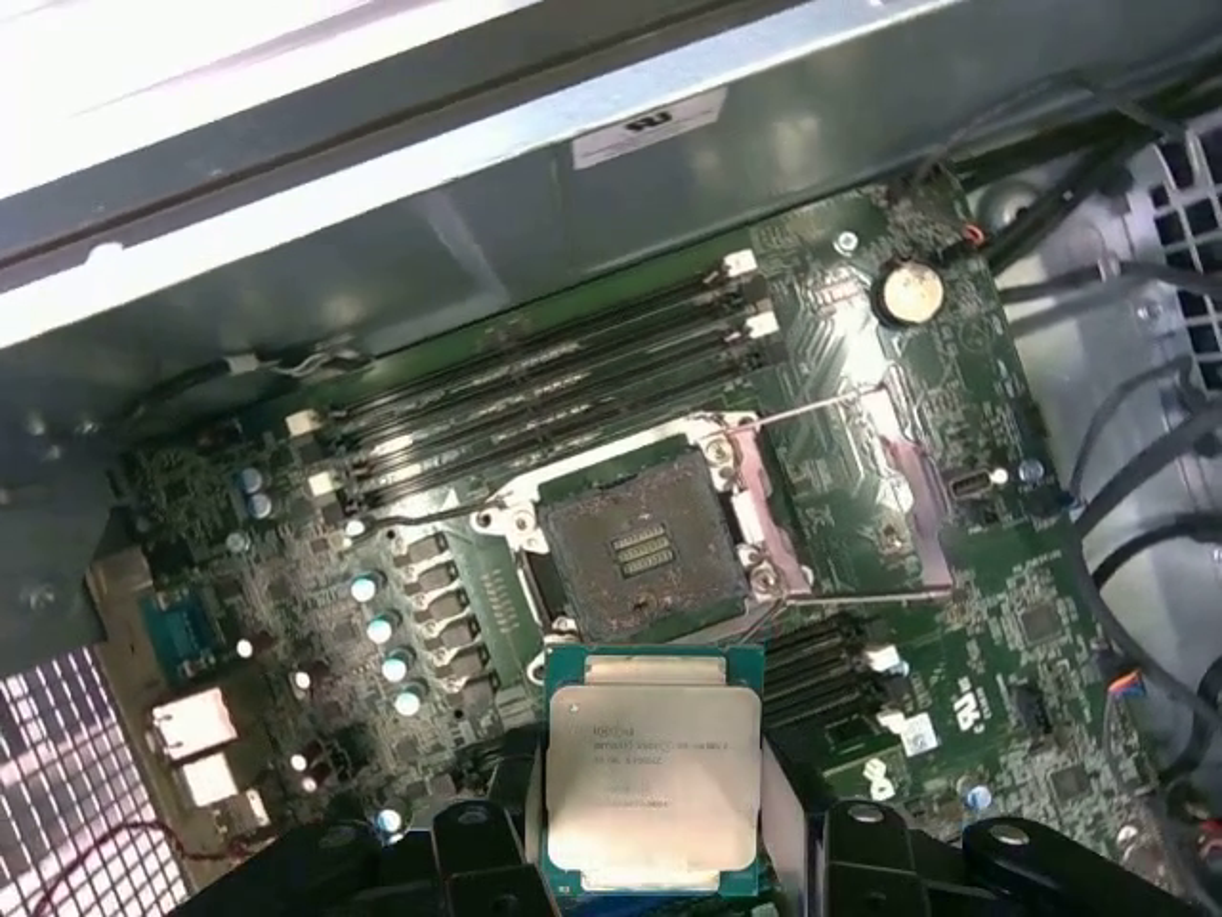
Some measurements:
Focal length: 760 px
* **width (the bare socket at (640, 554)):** 2.3 inches.
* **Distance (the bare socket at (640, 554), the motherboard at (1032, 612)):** 5.5 inches.
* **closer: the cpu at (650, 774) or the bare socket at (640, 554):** The cpu.
